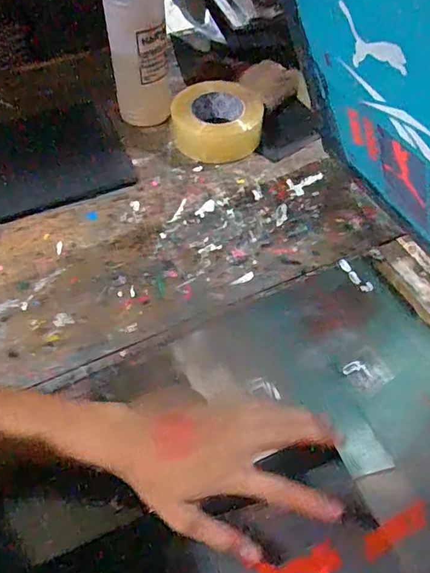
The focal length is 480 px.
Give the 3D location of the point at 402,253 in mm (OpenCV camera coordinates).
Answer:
(237, -42, 608)

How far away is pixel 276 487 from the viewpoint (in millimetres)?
373

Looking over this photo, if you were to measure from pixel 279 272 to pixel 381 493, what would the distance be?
0.262m

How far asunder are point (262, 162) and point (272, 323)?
0.866ft

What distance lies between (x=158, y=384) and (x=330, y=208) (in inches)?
12.76

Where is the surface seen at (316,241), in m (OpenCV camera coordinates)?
(0.130, -0.057, 0.607)

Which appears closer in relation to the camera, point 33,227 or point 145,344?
point 145,344

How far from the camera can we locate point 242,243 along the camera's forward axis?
0.606 m

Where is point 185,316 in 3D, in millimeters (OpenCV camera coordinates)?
(-34, 34, 554)

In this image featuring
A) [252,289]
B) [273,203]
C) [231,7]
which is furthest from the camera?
[231,7]

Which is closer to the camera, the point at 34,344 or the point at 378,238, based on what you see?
the point at 34,344

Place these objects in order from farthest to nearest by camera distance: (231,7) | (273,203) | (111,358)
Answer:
(231,7), (273,203), (111,358)

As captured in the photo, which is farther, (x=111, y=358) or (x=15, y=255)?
(x=15, y=255)

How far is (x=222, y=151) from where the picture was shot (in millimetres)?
676

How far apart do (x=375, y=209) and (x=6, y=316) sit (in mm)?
483

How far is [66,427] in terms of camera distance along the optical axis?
39.8cm

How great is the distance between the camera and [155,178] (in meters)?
0.661

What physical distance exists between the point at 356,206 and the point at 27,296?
16.96 inches

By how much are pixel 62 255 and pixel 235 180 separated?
0.842 ft

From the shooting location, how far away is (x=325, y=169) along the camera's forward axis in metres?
0.677

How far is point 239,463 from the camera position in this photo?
0.380 meters

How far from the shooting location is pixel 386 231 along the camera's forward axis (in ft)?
2.051

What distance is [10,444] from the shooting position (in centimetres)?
39.0
